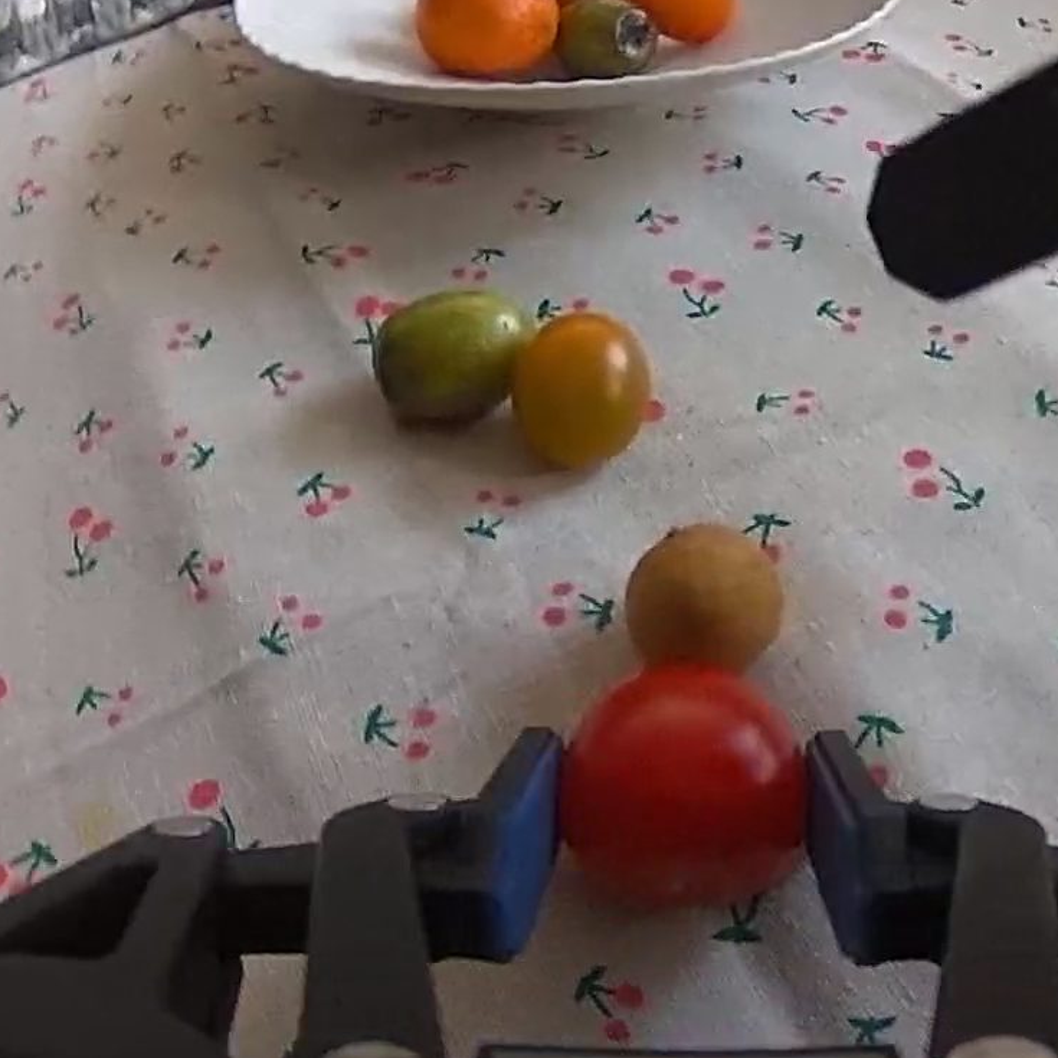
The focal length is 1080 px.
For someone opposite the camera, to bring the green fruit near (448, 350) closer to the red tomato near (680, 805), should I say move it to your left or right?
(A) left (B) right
(A) left
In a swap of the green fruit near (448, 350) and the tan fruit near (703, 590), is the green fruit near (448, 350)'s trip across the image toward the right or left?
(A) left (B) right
(B) right
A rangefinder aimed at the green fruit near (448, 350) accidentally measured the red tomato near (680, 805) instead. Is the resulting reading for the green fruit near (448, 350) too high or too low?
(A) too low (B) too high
(A) too low
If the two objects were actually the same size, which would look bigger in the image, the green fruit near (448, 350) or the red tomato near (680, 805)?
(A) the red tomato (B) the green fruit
(A) the red tomato
